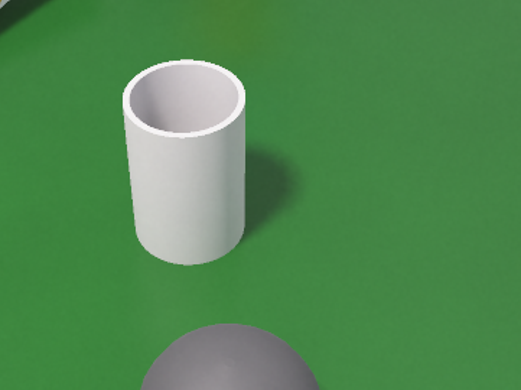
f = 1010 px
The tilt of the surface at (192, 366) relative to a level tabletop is 23°.
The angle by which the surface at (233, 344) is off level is 15°.
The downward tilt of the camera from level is 44°.
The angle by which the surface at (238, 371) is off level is 9°.
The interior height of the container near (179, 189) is 4.4 cm.
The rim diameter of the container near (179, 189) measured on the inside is 2.9 cm.
